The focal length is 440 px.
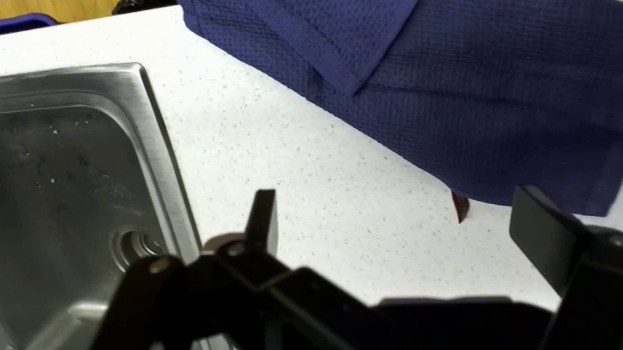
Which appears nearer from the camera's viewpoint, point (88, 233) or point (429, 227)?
point (429, 227)

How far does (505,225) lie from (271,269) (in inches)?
11.98

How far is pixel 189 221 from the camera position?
1.501 feet

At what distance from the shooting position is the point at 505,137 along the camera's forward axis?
323 millimetres

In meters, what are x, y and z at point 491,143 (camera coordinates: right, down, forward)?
(0.134, -0.024, 0.327)

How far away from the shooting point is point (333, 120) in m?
0.366

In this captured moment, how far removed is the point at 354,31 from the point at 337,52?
0.74 inches

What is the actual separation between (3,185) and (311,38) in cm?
53.3

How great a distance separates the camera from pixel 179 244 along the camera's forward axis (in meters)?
0.476

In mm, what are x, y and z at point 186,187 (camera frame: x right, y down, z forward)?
(-127, 13, 444)

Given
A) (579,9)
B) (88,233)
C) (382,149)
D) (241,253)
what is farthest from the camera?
(88,233)

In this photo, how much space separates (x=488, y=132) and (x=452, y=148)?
0.091 ft

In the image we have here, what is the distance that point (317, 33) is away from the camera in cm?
31.9

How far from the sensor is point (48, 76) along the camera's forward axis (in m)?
0.434

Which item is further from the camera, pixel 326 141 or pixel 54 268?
pixel 54 268

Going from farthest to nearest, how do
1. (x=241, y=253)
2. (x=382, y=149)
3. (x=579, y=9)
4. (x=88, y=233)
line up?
(x=88, y=233)
(x=382, y=149)
(x=579, y=9)
(x=241, y=253)

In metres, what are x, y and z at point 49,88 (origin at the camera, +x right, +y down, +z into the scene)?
(-0.264, -0.088, 0.440)

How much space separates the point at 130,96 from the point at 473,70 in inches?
12.04

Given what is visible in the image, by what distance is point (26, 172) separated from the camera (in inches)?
22.84

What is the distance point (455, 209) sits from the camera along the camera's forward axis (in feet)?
1.202

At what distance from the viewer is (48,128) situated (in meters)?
0.534

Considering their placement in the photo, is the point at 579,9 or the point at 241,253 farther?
the point at 579,9

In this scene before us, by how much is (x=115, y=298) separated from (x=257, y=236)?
41 millimetres
